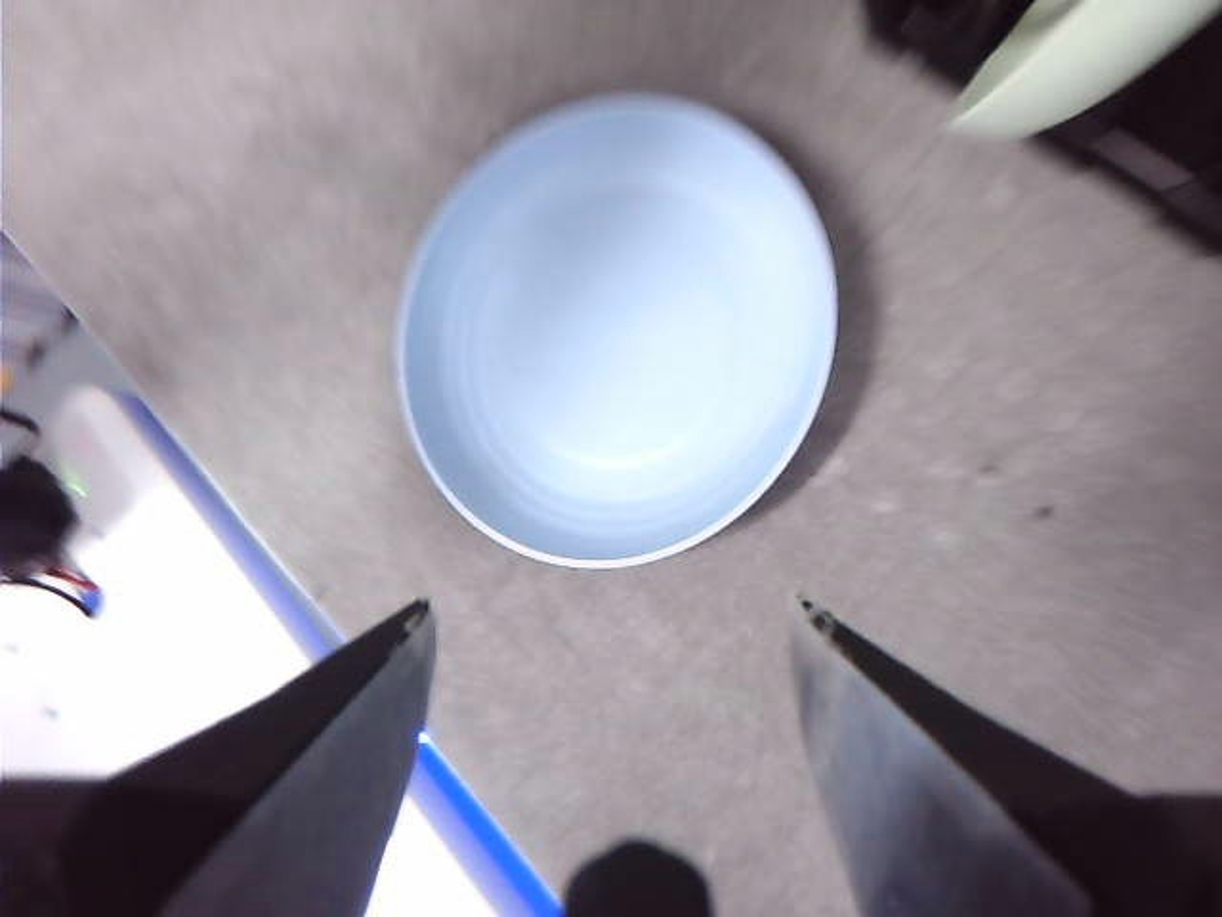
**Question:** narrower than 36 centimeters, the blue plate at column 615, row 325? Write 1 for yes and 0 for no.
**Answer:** 1

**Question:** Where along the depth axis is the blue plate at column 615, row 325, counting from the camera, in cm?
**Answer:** 38

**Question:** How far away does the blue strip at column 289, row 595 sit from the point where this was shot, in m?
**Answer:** 0.44

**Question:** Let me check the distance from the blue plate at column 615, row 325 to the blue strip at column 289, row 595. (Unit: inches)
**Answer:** 9

